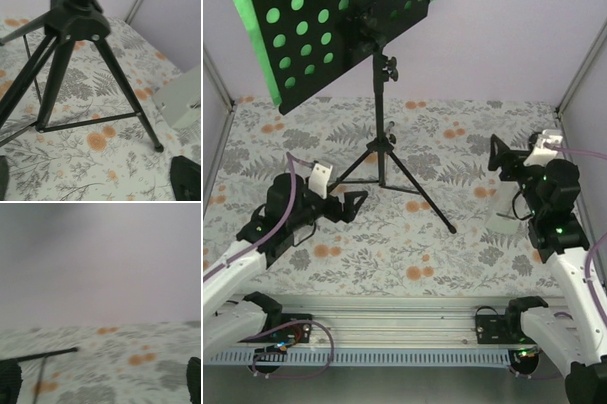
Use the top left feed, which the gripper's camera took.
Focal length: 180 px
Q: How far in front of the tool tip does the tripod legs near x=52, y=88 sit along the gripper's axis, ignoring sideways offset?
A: 13.1 cm.
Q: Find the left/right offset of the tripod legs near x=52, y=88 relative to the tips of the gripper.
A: 4.4 cm to the left, more or less.
